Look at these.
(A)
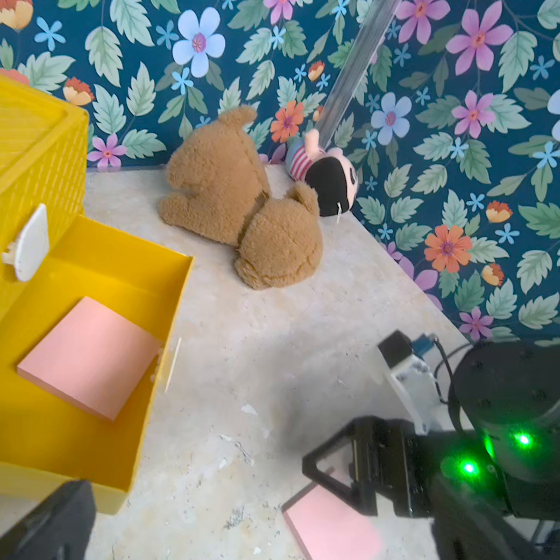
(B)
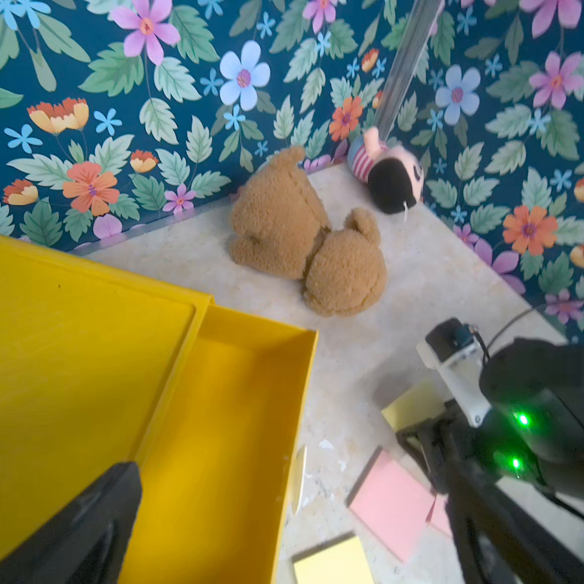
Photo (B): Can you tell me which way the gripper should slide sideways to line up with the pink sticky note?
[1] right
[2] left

[1] right

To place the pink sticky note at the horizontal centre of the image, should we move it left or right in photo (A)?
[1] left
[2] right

[2] right

